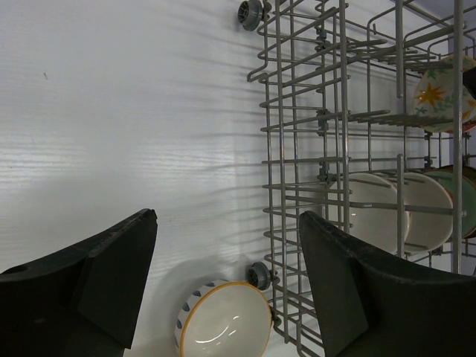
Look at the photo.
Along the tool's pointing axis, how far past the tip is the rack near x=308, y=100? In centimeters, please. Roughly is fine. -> Around 29 centimeters forward.
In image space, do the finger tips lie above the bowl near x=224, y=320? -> Yes.
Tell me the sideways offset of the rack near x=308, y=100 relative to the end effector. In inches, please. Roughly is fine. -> 4 inches right, more or less.
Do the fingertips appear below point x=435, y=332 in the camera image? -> No.
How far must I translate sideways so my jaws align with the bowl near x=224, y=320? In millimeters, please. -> Should be 13 millimeters left.
